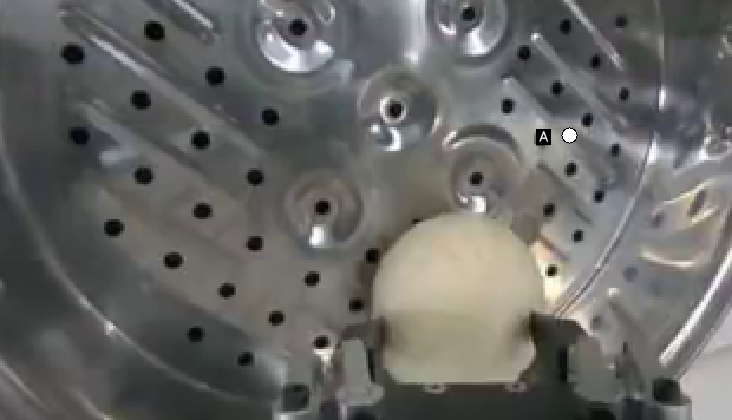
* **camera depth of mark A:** 9.3 inches.
